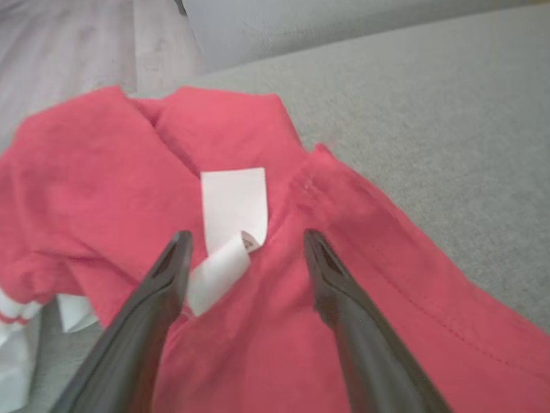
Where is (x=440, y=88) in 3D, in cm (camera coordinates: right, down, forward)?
(12.9, -9.2, 23.2)

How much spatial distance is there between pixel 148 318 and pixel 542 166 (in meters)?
0.22

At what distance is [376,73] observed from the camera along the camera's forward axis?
255 mm

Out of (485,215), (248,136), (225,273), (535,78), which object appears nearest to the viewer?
(225,273)

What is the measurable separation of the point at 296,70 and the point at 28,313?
0.28 metres

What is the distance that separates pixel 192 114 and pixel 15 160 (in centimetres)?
7.8

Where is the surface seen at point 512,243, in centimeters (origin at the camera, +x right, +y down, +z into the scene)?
(11.8, 1.9, 14.6)

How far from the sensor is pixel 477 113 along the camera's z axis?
0.21 meters

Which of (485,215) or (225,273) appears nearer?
(225,273)

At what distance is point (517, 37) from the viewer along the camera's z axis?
0.28 meters

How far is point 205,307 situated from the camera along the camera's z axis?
99 millimetres

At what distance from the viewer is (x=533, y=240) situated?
14.6 centimetres

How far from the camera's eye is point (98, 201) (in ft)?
0.37

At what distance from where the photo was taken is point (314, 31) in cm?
44.0

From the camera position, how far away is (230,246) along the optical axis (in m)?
0.10

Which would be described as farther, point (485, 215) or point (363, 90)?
point (363, 90)

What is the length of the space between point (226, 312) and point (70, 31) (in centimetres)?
210.5
